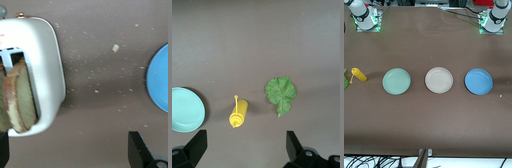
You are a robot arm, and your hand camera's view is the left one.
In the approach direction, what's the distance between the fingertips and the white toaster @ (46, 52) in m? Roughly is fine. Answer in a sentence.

Depth-wise, along the approach, the white toaster @ (46, 52) lies in front of the fingers by 0.22 meters.

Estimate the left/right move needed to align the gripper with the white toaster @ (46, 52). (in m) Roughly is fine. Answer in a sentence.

The arm's lateral step to align the jaws with the white toaster @ (46, 52) is 0.06 meters left.

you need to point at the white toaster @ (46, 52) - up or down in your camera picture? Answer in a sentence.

For the fingers to point right at the white toaster @ (46, 52), the wrist-cam view says move up.

